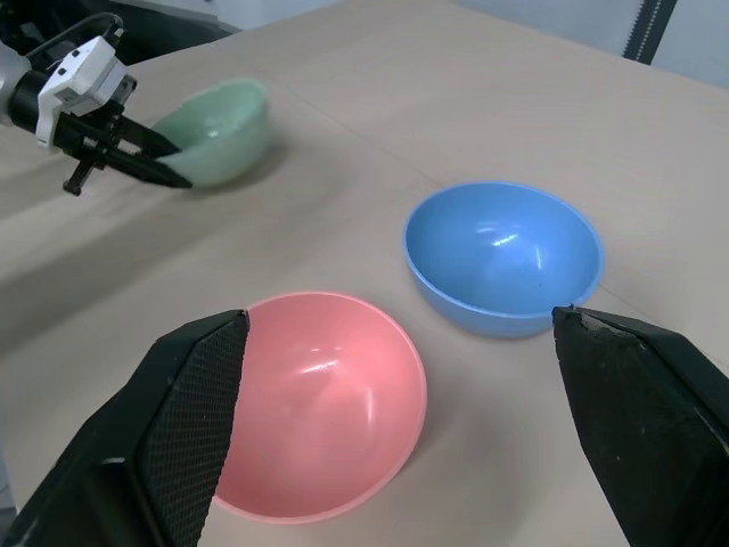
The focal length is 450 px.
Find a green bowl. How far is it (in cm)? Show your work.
Position in the image: (234, 145)
Edge pixels: (161, 162), (267, 111)
Size in the image = sqrt((267 - 161)^2 + (162 - 111)^2) = 118 px
Physical size: about 10.7 cm
Depth = focal length * physical size / size in the image = 450 * 10.7 / 118 = 40.8 cm
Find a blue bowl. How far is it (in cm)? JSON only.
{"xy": [499, 253], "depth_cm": 35.7}
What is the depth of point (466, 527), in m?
0.231
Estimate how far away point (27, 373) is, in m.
0.312
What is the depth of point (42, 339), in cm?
33.1
